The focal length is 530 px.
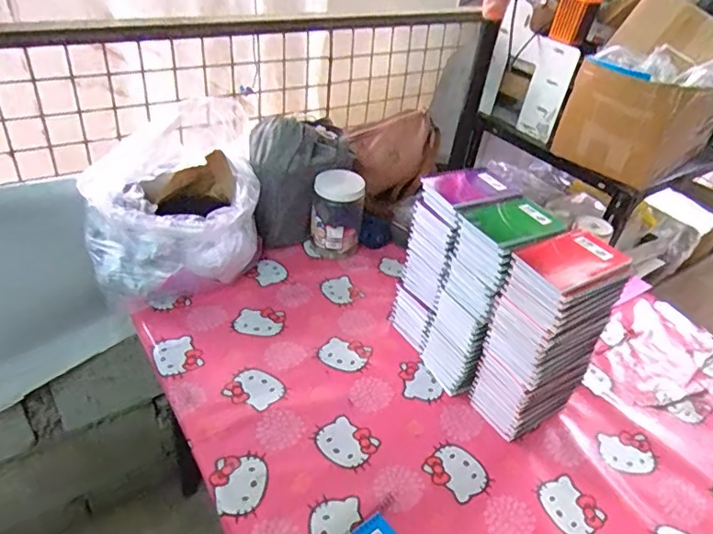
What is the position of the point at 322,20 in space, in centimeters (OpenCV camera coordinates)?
(-6.7, -49.5, 106.9)

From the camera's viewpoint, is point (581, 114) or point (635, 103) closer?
point (635, 103)

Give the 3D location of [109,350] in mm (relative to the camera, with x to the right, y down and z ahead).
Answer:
(-500, 170, 1092)

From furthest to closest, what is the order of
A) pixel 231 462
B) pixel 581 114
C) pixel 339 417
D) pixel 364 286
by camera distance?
pixel 581 114 → pixel 364 286 → pixel 339 417 → pixel 231 462

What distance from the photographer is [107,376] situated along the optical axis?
3.702ft

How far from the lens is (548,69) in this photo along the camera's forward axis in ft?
3.900

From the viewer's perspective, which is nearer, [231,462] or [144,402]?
[231,462]

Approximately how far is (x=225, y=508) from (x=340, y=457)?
0.516ft

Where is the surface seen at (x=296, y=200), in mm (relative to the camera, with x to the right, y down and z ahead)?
(-118, -131, 1047)

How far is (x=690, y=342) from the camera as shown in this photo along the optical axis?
965mm

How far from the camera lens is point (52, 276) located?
38.34 inches

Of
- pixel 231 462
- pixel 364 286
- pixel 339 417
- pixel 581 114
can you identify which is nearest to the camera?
pixel 231 462

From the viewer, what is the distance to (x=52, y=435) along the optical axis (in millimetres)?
1125

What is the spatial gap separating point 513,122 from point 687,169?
1.366 feet

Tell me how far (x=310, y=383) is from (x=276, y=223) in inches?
14.58

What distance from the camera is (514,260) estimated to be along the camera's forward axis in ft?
2.153

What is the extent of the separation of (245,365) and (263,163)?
1.254 feet

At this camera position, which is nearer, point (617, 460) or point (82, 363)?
point (617, 460)

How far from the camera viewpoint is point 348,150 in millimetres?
1069

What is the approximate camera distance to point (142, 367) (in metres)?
1.170

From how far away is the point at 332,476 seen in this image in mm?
694

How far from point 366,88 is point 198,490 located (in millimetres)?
1051

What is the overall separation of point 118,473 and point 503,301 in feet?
3.460
